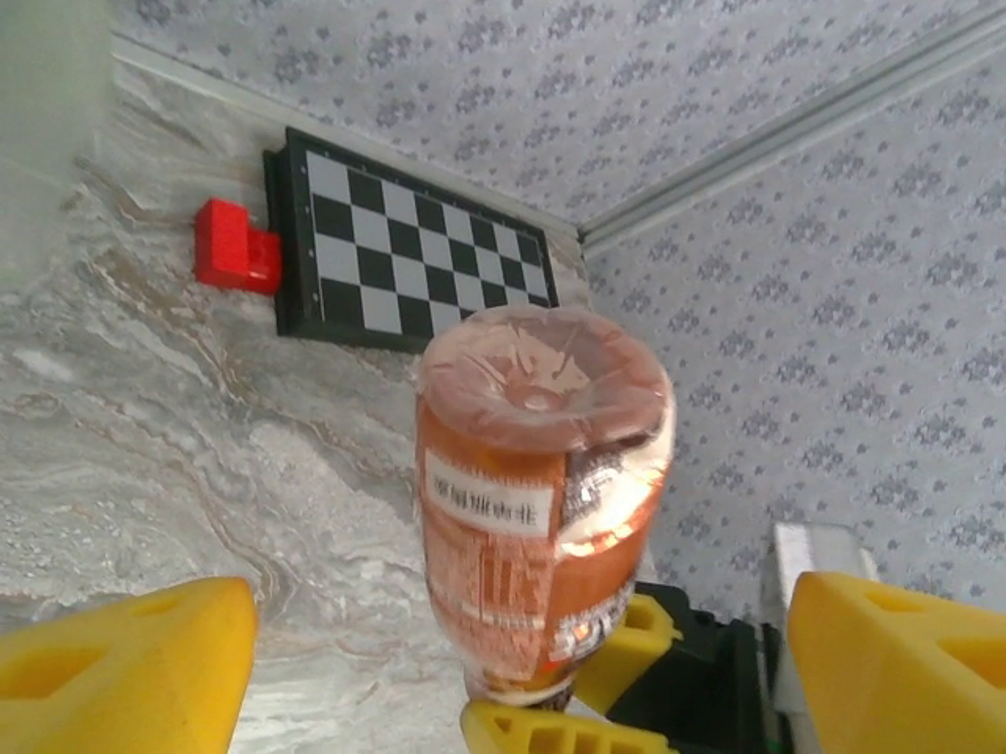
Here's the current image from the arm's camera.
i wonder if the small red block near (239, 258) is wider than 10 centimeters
Nope
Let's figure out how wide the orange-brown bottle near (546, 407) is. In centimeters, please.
5.2 centimeters
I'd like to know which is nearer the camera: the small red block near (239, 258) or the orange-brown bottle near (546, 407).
The orange-brown bottle
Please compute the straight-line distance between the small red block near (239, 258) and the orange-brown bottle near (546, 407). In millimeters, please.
414 millimeters
